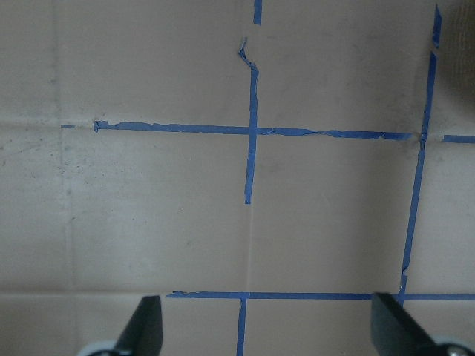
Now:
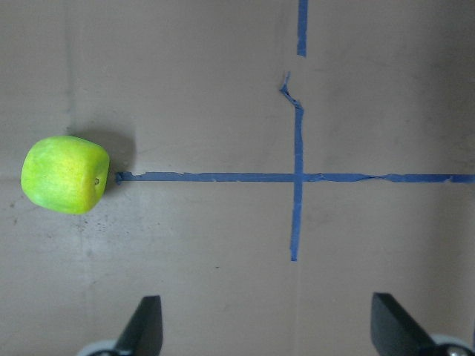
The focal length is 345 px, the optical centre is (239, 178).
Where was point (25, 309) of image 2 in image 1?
[12, 241]
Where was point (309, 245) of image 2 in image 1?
[262, 191]
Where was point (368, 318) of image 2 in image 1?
[312, 256]
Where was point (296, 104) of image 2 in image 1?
[252, 66]
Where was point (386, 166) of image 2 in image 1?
[328, 123]
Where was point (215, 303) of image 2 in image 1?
[179, 240]
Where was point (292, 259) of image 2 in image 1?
[246, 202]
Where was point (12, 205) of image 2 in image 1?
[1, 148]
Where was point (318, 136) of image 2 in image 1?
[270, 95]
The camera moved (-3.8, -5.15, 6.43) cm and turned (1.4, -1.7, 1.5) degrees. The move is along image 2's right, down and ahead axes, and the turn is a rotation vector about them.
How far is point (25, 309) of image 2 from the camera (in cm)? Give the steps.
In image 1: (12, 241)
Lens distortion: small
With the camera's turn undone = (12, 241) rotated by (-1.4, 1.7, -1.5) degrees = (27, 254)
Disparity in y = 254 − 309 = -55 px
Pixels from centre = 254 − 178 = 76 px
Depth = (focal length × move down − pixels from centre × move ahead) ÷ disparity = (345 × (-5.15) − 76 × 6.43) ÷ (-55) = (-1776.75 − 488.68) ÷ (-55) = -2265.43 ÷ (-55) = 41.2 cm
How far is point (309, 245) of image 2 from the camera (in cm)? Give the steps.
In image 1: (262, 191)
Lens distortion: small
With the camera's turn undone = (262, 191) rotated by (-1.4, 1.7, -1.5) degrees = (273, 199)
Disparity in y = 199 − 245 = -46 px
Pixels from centre = 199 − 178 = 21 px
Depth = (focal length × move down − pixels from centre × move ahead) ÷ disparity = (345 × (-5.15) − 21 × 6.43) ÷ (-46) = (-1776.75 − 135.03) ÷ (-46) = -1911.78 ÷ (-46) = 41.6 cm
